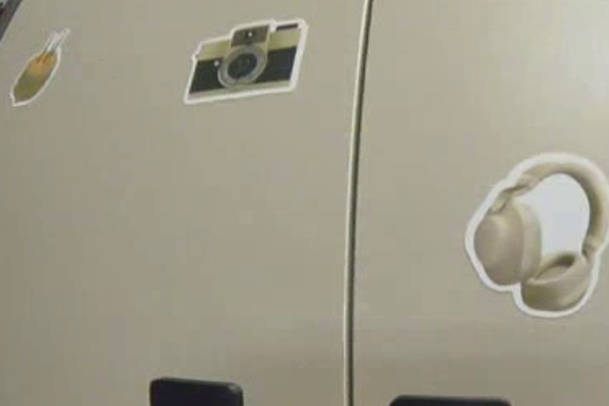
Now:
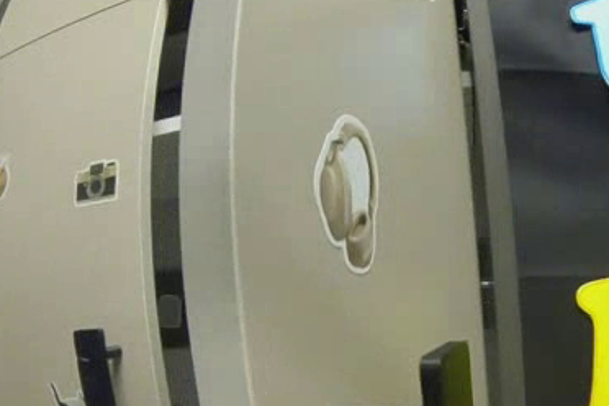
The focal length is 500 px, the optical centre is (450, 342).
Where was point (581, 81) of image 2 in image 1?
out of view
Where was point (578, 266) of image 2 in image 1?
out of view
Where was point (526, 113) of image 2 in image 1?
out of view
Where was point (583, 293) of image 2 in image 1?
out of view
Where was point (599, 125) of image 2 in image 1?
out of view
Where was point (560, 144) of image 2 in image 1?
out of view
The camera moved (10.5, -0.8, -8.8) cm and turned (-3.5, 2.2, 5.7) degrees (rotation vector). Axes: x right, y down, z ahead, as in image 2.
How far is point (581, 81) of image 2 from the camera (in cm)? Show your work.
Same point in image 1: out of view, so can't triangulate
Depth ≈ 57.4 cm
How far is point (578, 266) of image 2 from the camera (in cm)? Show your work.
Same point in image 1: out of view, so can't triangulate
Depth ≈ 62.9 cm
